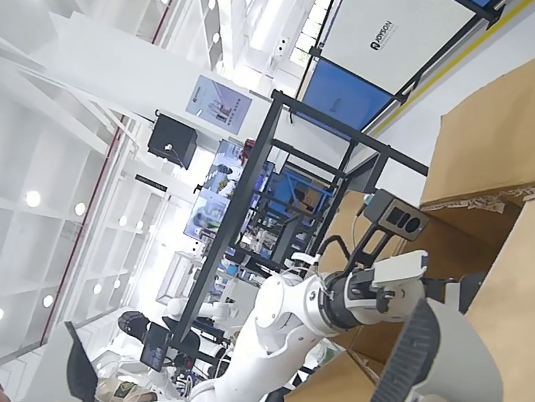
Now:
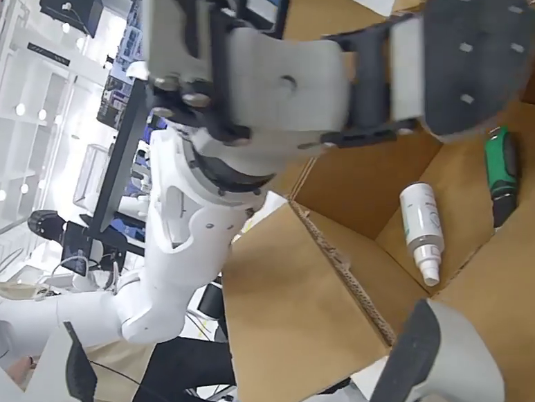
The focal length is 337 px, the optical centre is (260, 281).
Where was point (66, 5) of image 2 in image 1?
[168, 146]
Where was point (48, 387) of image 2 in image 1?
on the gripper
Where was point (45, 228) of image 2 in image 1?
[131, 327]
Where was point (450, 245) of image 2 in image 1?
hidden
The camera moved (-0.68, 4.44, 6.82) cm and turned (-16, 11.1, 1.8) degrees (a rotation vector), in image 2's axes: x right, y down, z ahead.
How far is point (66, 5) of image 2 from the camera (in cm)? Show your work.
In image 1: (168, 146)
Lens distortion: too large to triangulate
Depth ≈ 291.1 cm
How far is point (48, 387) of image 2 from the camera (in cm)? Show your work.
In image 1: it moves with the camera, so can't triangulate
Depth ≈ 9.0 cm
